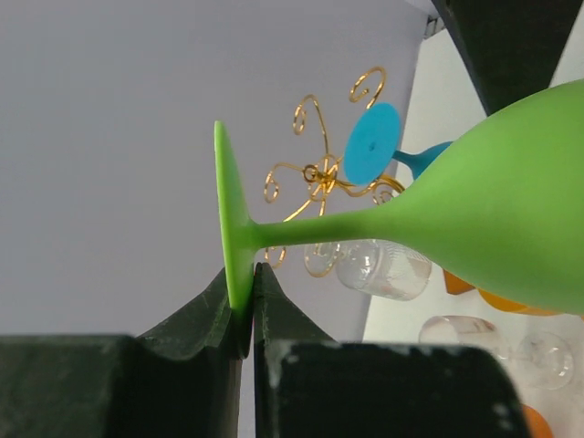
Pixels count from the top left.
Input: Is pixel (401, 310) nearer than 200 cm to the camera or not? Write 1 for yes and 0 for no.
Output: 1
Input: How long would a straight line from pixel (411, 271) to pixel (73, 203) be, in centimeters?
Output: roughly 49.5 cm
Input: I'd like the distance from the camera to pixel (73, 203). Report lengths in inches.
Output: Around 22.9 in.
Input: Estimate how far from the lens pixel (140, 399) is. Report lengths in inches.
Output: Estimated at 1.5 in.
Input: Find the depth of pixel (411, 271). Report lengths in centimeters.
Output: 39.2 cm or so.
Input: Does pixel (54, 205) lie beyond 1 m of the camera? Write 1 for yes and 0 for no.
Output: 0
